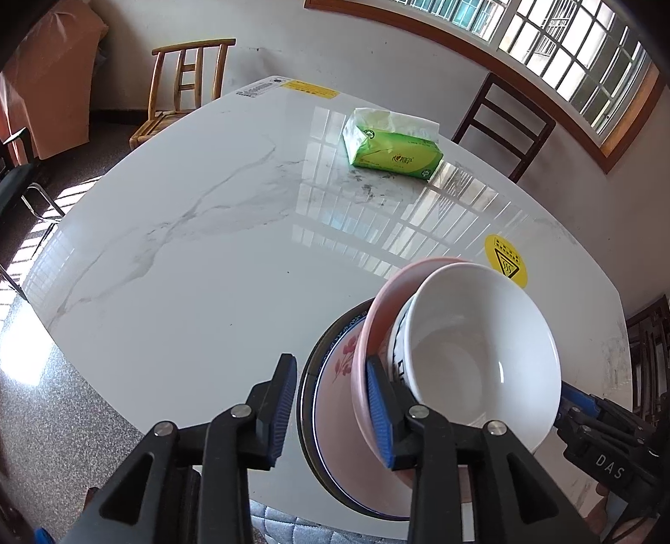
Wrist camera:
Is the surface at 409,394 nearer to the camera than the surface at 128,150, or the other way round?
The surface at 409,394

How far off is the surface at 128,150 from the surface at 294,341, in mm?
Roughly 1766 millimetres

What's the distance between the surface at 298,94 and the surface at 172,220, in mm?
Roughly 422 millimetres

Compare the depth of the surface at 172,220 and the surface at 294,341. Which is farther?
The surface at 172,220

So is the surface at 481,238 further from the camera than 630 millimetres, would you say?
No

